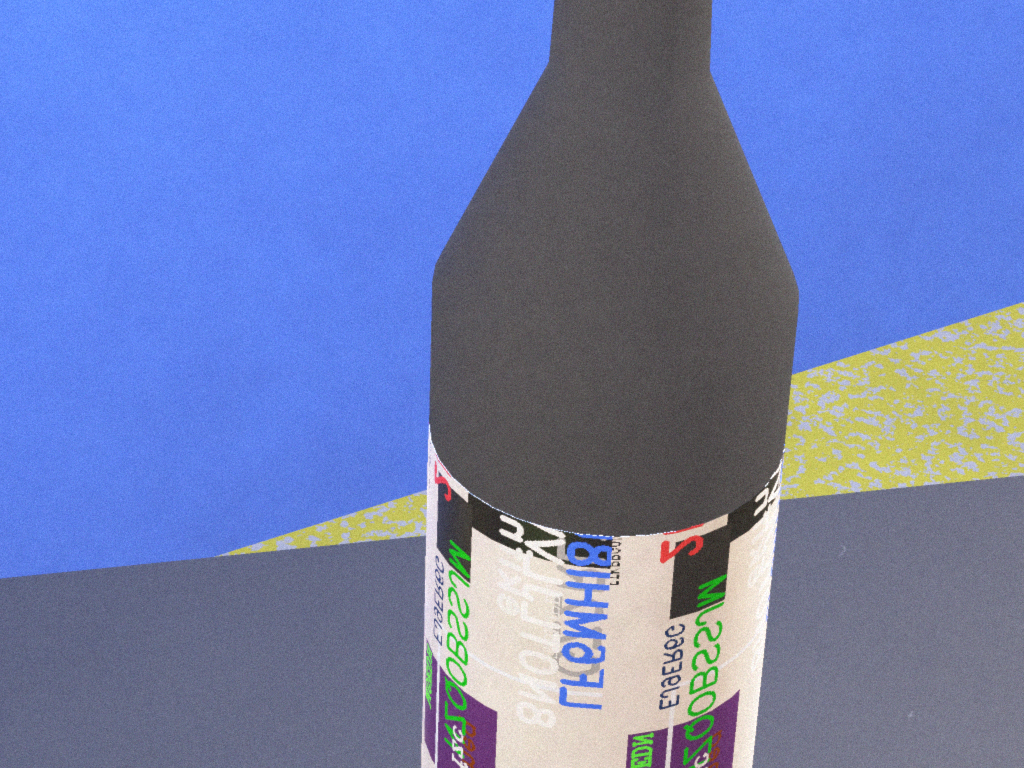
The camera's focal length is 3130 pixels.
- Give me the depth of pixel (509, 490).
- Seen from the camera, pixel (509, 490) lies at a depth of 63.9 centimeters.
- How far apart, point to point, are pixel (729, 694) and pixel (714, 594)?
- From pixel (729, 694) to pixel (714, 594) it is 3.3 centimeters.
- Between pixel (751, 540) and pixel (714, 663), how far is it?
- The straight-line distance between pixel (714, 663) and pixel (751, 540) is 3.0 centimeters.
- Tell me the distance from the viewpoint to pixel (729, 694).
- Along the camera's viewing axis, pixel (729, 694) is 67.9 centimeters out.
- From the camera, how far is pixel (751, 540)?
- Pixel (751, 540) is at a depth of 65.8 centimeters.
